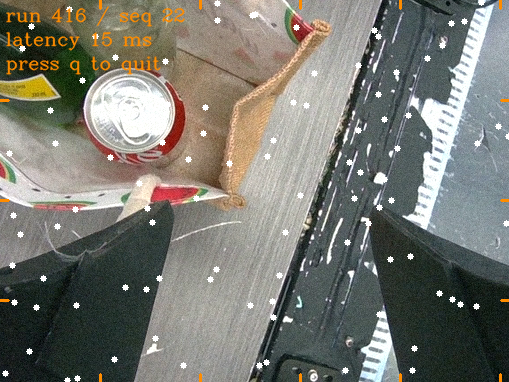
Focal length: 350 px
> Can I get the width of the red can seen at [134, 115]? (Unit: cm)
6.1 centimeters
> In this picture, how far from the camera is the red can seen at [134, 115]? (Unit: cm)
21.7 centimeters
